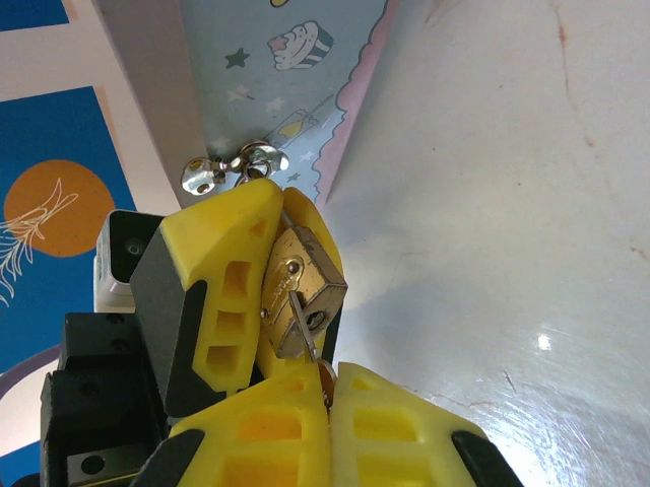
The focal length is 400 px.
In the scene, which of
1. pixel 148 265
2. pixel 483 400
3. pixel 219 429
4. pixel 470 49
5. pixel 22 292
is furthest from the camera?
pixel 22 292

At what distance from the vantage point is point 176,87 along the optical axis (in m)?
0.10

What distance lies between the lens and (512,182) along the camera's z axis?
0.346ft

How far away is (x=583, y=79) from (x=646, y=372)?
66 millimetres

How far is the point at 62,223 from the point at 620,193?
30.23 inches

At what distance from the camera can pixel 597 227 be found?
0.289ft

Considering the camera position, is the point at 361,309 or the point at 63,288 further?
the point at 63,288

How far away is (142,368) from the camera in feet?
0.47

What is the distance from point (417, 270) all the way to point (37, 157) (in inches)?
28.68

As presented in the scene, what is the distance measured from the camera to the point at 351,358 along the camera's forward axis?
0.28 meters

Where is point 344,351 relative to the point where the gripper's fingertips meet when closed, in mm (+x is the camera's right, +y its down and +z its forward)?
(15, 46, 199)

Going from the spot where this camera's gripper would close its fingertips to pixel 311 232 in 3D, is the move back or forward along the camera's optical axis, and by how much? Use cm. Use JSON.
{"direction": "forward", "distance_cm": 2.3}

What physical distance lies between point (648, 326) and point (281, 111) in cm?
11.4

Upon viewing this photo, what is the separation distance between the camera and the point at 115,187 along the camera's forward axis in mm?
695

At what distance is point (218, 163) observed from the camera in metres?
0.14

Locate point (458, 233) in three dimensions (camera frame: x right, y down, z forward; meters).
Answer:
(0.045, -0.003, 0.132)

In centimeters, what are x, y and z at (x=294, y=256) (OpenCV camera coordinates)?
(-0.8, 0.4, 11.1)

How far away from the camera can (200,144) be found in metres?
0.13

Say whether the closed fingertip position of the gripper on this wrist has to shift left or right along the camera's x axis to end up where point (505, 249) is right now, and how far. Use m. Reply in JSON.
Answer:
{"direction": "right", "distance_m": 0.052}

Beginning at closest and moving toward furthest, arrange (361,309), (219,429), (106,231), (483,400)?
1. (219,429)
2. (483,400)
3. (106,231)
4. (361,309)

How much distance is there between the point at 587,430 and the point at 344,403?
0.08 metres

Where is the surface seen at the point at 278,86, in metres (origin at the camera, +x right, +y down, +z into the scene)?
(-0.013, -0.047, 0.120)

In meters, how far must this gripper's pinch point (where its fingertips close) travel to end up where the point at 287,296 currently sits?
0.03

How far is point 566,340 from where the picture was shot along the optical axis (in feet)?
0.35

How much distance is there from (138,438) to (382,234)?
0.12 m

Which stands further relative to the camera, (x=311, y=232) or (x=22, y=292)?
(x=22, y=292)

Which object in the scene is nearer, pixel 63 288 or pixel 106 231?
pixel 106 231
